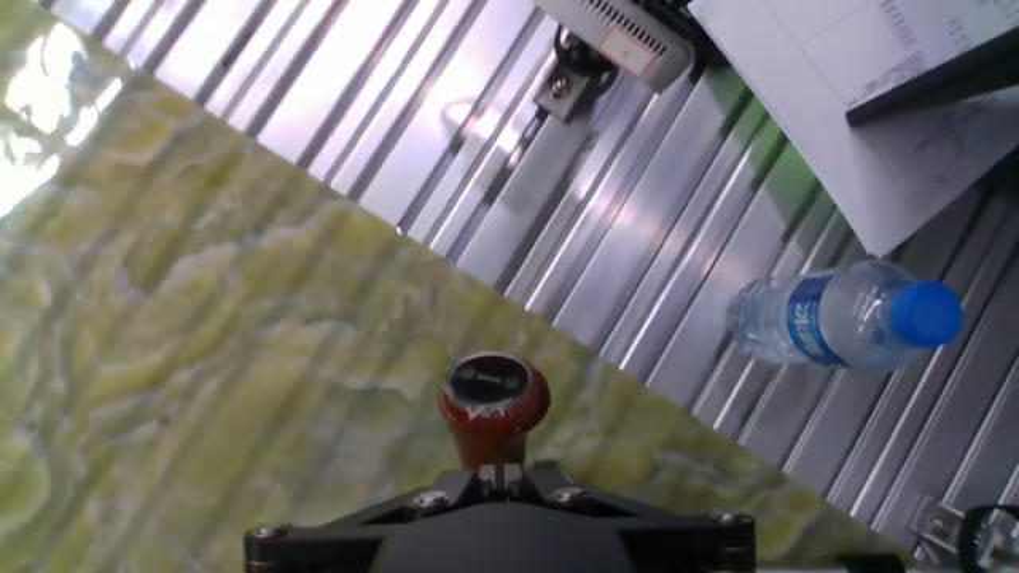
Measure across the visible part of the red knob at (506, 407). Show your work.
Real span ≈ 4.2 cm
Edges: (444, 416), (549, 401)
Span in pixels = sqrt((549 - 444)^2 + (416 - 401)^2) = 106 px
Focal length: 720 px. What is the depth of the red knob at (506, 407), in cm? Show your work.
Depth = focal length * real span / span in pixels = 720 * 4.2 / 106 = 28.5 cm
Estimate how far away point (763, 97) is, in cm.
48.3
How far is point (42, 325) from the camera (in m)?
0.47
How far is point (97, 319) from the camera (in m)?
0.47
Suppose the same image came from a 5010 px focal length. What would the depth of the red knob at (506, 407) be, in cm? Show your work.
Depth = focal length * real span / span in pixels = 5010 * 4.2 / 106 = 198.5 cm
